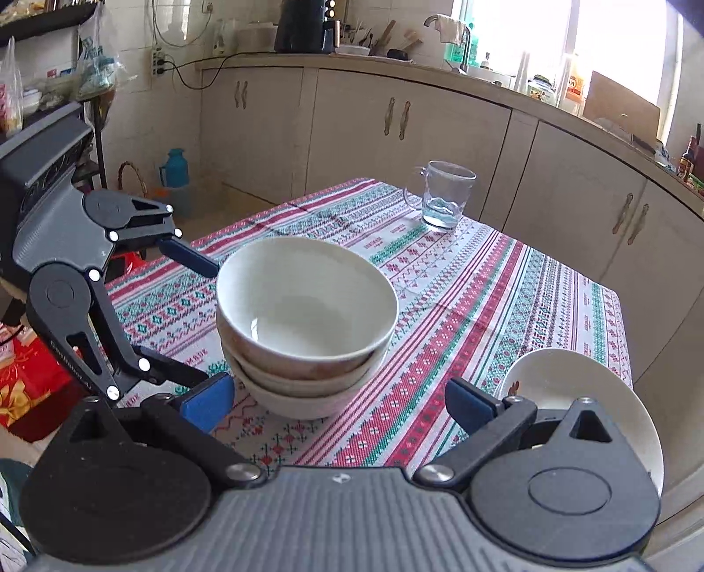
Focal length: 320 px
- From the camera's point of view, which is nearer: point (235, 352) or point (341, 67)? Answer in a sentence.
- It looks like point (235, 352) is nearer.
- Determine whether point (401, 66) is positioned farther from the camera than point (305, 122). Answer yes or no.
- No
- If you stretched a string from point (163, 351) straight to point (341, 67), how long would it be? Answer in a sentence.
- I get 1.169 meters.
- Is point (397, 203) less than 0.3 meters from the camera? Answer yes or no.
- No
